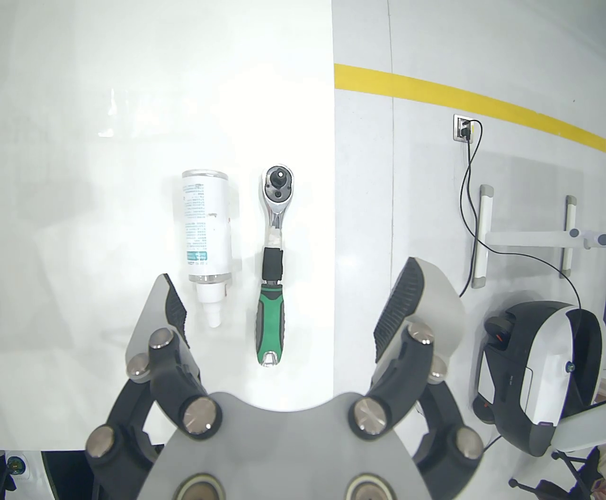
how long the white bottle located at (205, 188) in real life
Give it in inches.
5.8 in
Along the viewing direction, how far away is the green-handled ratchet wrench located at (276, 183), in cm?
22.6 cm
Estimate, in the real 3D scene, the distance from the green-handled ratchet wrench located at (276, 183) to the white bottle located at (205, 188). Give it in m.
0.068 m
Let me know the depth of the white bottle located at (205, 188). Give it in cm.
19.3 cm
